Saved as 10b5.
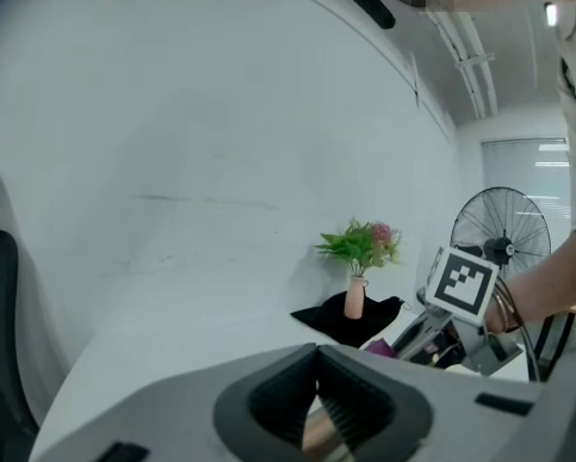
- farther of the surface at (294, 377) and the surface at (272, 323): the surface at (272, 323)
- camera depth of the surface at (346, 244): 457 millimeters
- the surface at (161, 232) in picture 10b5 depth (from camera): 375 millimeters
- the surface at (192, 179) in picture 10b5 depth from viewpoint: 407 millimeters
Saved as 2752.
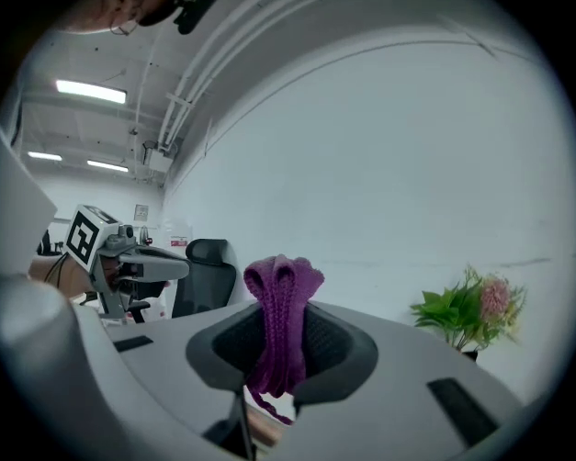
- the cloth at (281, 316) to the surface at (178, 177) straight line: 3155 millimeters
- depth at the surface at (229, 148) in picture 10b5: 446 millimeters
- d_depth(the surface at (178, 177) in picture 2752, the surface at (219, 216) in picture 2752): 1213 millimeters
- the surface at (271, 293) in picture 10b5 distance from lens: 493 millimeters
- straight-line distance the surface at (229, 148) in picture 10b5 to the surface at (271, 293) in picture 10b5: 398 millimeters
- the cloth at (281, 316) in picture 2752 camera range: 86 millimeters
